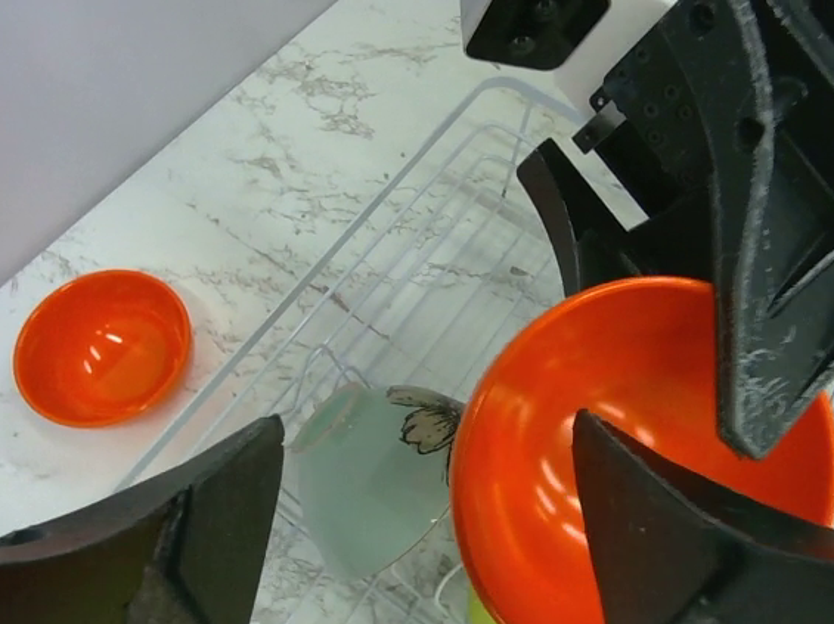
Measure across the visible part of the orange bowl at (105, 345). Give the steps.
Physical size ≈ 11.1 cm
Opposite edges: (19, 390), (184, 308)
Size in pixels = √((184 − 19)² + (390 − 308)²) = 184 px
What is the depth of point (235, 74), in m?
0.531
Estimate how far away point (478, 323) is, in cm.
45.3
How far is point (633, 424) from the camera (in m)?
0.191
